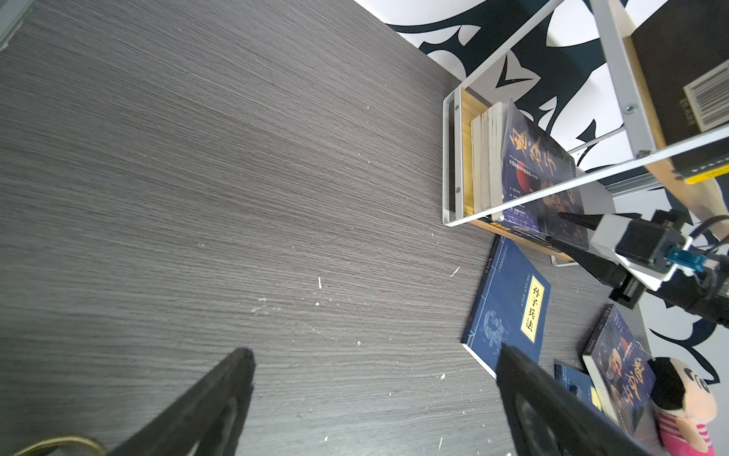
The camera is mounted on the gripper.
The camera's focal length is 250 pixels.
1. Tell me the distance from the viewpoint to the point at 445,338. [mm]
Approximately 305 mm
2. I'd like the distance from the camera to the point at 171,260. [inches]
Approximately 7.5 in
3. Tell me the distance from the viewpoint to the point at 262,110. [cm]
Approximately 25.8 cm
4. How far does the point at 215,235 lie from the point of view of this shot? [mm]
Approximately 209 mm
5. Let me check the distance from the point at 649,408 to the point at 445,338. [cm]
Approximately 60.2 cm
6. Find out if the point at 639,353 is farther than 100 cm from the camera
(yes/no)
No
